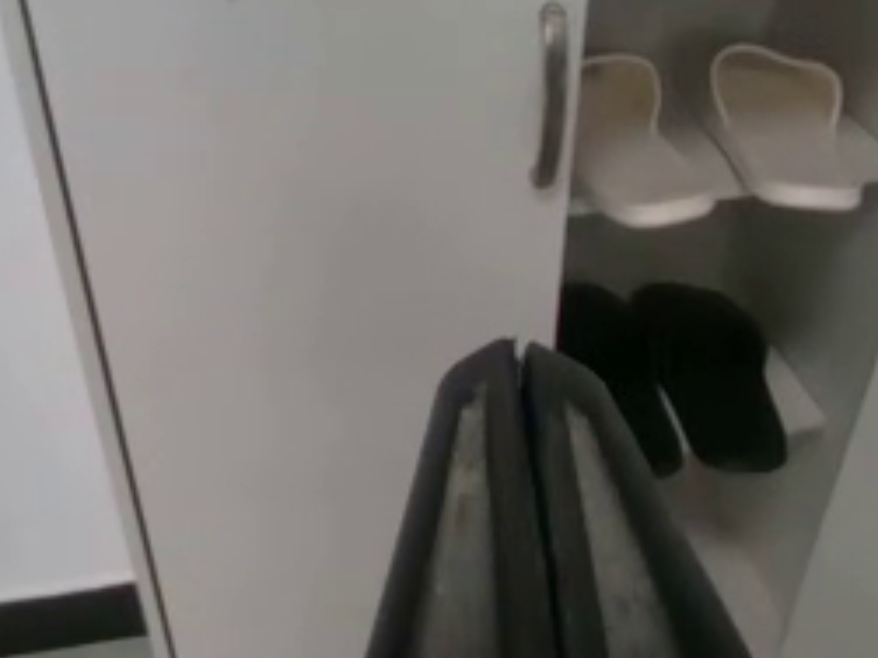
### In the picture, is the metal handle at (x=550, y=12) further left or further right than the black slipper at (x=704, y=344)?
Left

### In comparison to the black slipper at (x=704, y=344), how is the metal handle at (x=550, y=12) placed relative to the camera: closer or farther?
Closer

### To get to the black slipper at (x=704, y=344), does the metal handle at (x=550, y=12) need to travel up or down in the frame?
Down

### Based on the image, is the black slipper at (x=704, y=344) less than 20 cm across? Answer yes or no.
Yes

